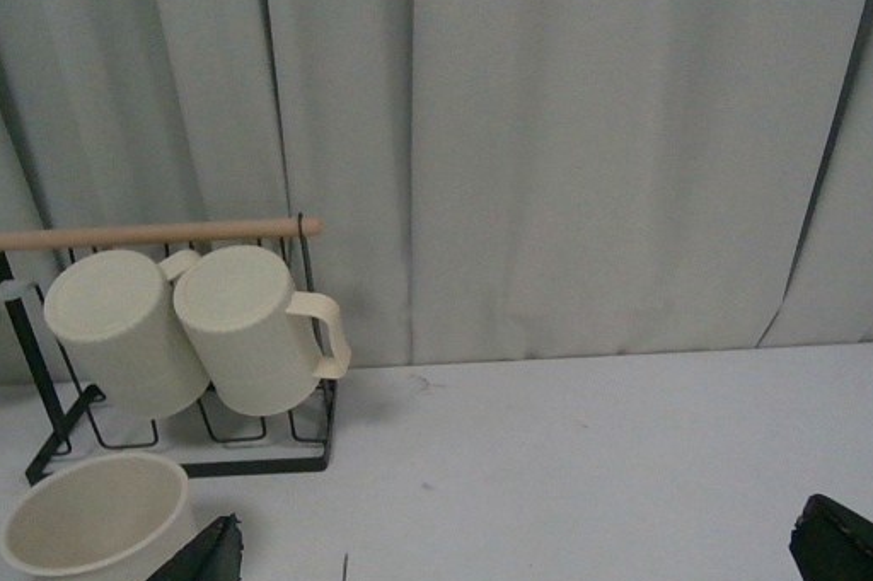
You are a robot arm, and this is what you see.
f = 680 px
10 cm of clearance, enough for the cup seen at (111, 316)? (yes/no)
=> Yes
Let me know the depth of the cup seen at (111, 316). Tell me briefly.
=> 41.7 cm from the camera.
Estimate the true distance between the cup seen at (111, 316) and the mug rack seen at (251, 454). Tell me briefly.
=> Around 16.4 cm.
